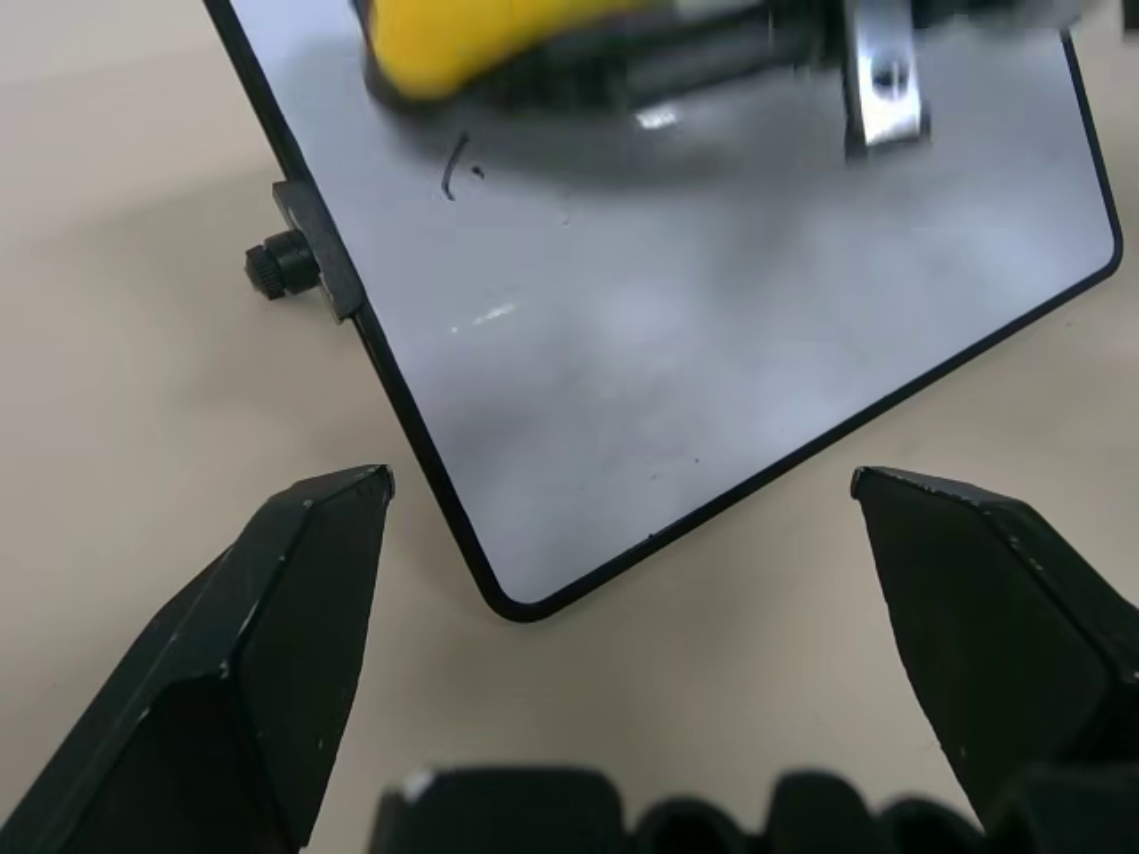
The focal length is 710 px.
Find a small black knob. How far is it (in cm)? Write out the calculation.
Position in the image: (282, 267)
Opposite edges: (251, 282), (310, 253)
Size in pixels = √((310 - 251)² + (282 - 253)²) = 66 px
Actual size ≈ 1.4 cm
Depth = focal length × actual size / size in pixels = 710 × 1.4 / 66 = 15.1 cm
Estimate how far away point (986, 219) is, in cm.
24.5
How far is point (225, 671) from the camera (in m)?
0.06
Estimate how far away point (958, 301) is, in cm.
24.0
